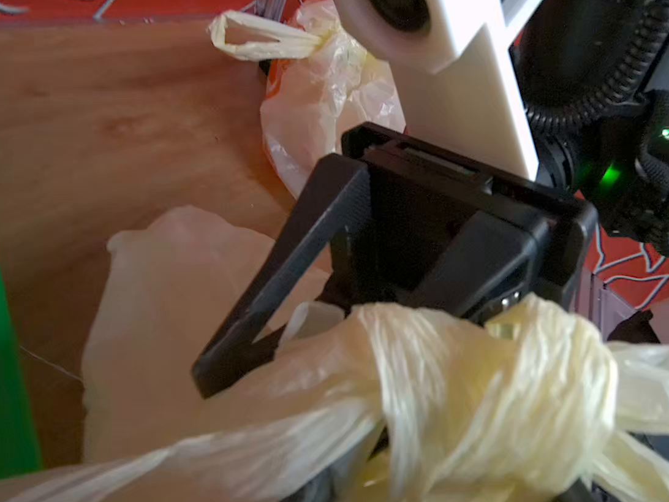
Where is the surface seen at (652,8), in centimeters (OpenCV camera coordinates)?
(11.3, -8.2, 12.4)

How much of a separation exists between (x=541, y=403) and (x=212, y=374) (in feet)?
0.338

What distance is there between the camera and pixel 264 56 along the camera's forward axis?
16.45 inches

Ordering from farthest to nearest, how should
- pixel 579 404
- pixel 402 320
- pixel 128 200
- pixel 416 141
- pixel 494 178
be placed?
1. pixel 128 200
2. pixel 416 141
3. pixel 494 178
4. pixel 402 320
5. pixel 579 404

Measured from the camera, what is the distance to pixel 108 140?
1.525ft

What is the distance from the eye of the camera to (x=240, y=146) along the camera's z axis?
534 mm

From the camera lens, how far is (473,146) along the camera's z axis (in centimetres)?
14.3

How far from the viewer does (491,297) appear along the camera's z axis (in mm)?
118

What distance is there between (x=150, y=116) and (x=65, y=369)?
28.1 cm

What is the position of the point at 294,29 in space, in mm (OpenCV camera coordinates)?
(-34, -207, 429)

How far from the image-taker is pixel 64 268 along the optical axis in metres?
0.368

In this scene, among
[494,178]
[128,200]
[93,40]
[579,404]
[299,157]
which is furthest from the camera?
[93,40]

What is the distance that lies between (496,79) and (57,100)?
0.480 metres

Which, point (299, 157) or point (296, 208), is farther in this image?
point (299, 157)

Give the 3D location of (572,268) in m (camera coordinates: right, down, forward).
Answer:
(0.082, 0.006, 0.128)

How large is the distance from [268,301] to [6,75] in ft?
1.526

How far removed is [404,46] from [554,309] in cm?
7.8

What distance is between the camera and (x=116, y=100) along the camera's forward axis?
1.656ft

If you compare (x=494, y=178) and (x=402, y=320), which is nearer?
(x=402, y=320)

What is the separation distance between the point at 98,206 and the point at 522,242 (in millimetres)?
390

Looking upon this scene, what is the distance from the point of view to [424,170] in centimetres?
14.8

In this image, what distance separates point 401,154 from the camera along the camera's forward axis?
0.514 feet
